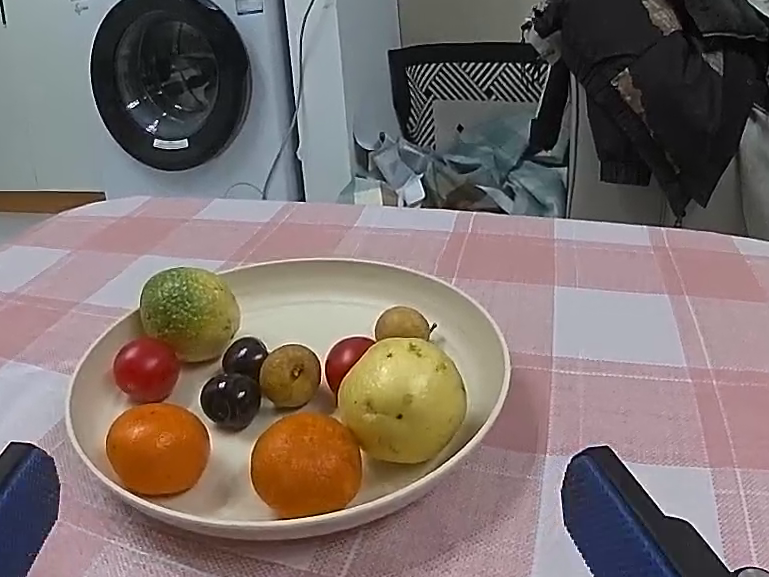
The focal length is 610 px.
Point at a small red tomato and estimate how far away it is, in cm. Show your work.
Pixel: (145, 366)
Edge pixels: (123, 346), (170, 393)
Size in pixels = √((170 - 123)² + (393 - 346)²) = 66 px
True size ≈ 3.1 cm
Depth = focal length · true size / size in pixels = 610 · 3.1 / 66 = 28.7 cm
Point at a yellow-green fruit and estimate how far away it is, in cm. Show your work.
Pixel: (401, 402)
Edge pixels: (361, 445), (448, 358)
Size in pixels = √((448 - 361)² + (445 - 358)²) = 123 px
True size ≈ 4.3 cm
Depth = focal length · true size / size in pixels = 610 · 4.3 / 123 = 21.3 cm
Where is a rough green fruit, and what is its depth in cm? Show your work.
Pixel: (184, 307)
Edge pixels: (166, 342), (215, 274)
Size in pixels = √((215 - 166)² + (342 - 274)²) = 84 px
True size ≈ 4.1 cm
Depth = focal length · true size / size in pixels = 610 · 4.1 / 84 = 29.8 cm
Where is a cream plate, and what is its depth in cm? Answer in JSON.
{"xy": [312, 302], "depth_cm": 33.8}
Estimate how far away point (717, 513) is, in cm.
17.9
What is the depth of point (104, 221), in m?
0.53
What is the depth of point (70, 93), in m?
1.64
